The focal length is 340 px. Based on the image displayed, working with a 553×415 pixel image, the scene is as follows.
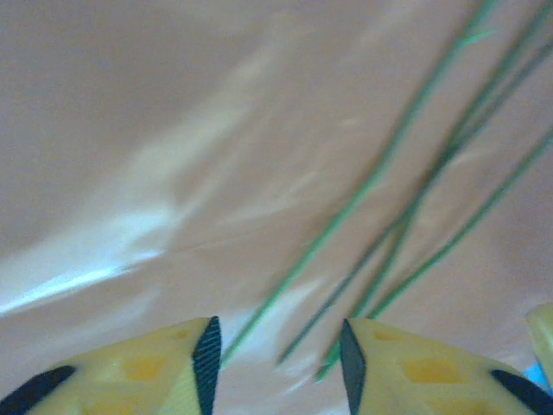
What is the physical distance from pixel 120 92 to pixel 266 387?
0.212 meters

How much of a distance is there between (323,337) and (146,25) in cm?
21.5

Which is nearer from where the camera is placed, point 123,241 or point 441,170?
point 123,241

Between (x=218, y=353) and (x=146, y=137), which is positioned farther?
(x=146, y=137)

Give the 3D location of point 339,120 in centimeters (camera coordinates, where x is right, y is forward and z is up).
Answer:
(3.1, 16.8, 4.3)

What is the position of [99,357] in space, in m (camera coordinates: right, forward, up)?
(-0.036, 0.068, -0.030)

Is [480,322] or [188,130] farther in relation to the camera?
[480,322]

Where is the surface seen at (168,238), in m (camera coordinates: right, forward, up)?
(-0.051, 0.159, -0.014)

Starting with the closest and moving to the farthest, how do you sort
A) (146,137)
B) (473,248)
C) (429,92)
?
(146,137), (429,92), (473,248)

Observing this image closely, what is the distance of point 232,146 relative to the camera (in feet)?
0.498

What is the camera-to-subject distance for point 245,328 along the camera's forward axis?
20.5cm

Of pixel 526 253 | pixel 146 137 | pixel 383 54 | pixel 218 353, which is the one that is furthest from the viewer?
pixel 526 253

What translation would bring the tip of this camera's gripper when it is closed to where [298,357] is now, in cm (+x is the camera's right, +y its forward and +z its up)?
(1.5, 14.5, -7.7)

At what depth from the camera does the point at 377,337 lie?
7.7 centimetres

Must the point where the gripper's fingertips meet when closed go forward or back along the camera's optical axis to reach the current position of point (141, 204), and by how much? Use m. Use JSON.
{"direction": "forward", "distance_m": 0.051}

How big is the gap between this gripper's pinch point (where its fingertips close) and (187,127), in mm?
86

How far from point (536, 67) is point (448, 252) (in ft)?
0.445

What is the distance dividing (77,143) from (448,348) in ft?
0.443

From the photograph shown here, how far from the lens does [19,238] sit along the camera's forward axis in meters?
0.132

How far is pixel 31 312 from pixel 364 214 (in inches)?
6.88

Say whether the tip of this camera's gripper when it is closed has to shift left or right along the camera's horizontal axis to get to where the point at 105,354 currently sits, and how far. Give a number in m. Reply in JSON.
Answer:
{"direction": "left", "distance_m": 0.036}

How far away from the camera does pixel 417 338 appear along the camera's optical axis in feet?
0.250

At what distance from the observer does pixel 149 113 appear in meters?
0.132

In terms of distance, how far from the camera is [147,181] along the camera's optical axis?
0.143 metres

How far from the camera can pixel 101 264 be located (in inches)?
5.93

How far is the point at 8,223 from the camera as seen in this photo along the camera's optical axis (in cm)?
12.8

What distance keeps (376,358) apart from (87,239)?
0.126 m
